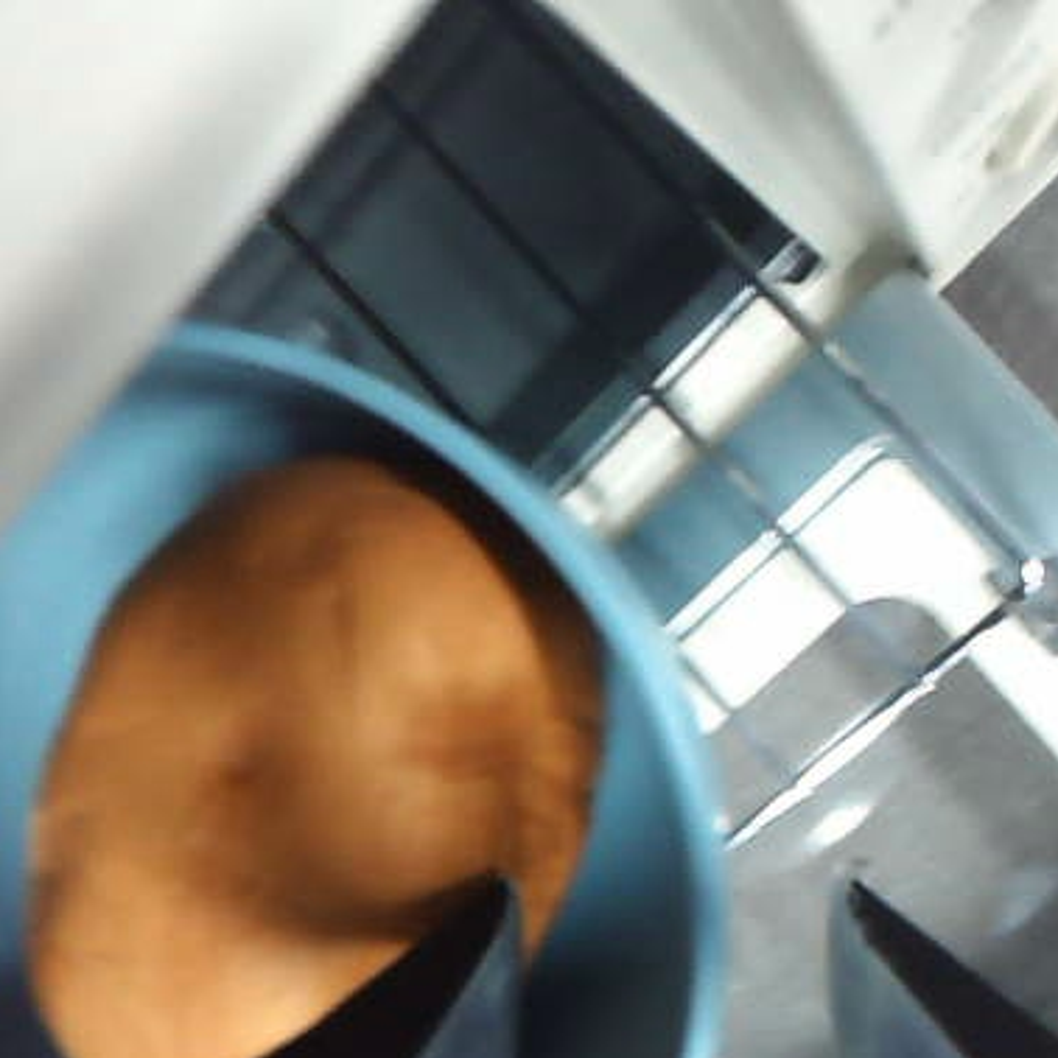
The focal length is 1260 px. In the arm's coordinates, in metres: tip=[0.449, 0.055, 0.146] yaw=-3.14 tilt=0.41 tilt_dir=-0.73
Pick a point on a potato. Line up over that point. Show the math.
Potato: at (289, 773)
Going straight down, the gripper lands at: (687, 911)
Error right in the picture ≈ -0.035 m
Error up in the picture ≈ 0.016 m
Picture right, in the arm's axes = (cos(yaw), sin(yaw)) = (cos(-3.14), sin(-3.14)) = (-1.000, -0.002)
Picture up, in the arm's axes = (-sin(yaw), cos(yaw)) = (0.002, -1.000)
Move = error right × picture right + error up × picture up = -0.035 × (-1.000, -0.002) + 0.016 × (0.002, -1.000) = (0.035, -0.016) m
Goal = tip + move = (0.449, 0.055) + (0.035, -0.016) = (0.484, 0.039) m
Length of the move = √(0.035² + (-0.016)²) = 0.038 m
Lined up already (within 0.02 m)? 0.038 ≥ 0.02, so no
